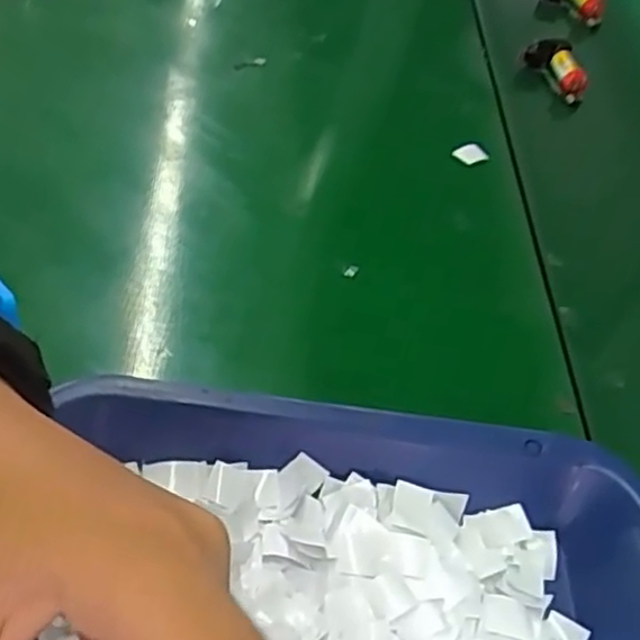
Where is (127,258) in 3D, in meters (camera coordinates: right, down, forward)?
(-0.094, -0.030, 0.364)

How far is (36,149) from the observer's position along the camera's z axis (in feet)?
1.400

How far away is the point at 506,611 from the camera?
282 mm

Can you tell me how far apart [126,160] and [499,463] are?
257 millimetres

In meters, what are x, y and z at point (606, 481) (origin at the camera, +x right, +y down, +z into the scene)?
(0.113, 0.064, 0.301)

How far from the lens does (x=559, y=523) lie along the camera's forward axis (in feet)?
1.012

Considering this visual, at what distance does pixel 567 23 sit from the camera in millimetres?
608

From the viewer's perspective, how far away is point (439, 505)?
0.297 metres

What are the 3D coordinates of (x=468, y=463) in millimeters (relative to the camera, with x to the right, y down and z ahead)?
(60, 58, 303)

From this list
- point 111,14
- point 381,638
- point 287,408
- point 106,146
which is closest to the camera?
point 381,638

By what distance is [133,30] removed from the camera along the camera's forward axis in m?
0.457

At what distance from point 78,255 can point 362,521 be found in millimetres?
199

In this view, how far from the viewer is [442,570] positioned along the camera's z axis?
0.278 meters

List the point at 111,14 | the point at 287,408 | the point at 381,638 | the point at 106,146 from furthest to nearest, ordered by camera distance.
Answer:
the point at 111,14 → the point at 106,146 → the point at 287,408 → the point at 381,638

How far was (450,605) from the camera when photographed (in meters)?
0.271

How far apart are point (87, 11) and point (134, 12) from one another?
0.029 metres

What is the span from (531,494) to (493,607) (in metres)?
0.049

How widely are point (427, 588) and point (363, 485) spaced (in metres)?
0.045

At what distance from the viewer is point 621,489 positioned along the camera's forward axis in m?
0.299

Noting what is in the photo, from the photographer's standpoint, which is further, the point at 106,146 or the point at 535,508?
the point at 106,146

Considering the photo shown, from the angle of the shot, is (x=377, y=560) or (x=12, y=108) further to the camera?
(x=12, y=108)

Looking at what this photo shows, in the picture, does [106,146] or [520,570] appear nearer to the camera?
[520,570]

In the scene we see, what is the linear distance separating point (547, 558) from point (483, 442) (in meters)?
0.053
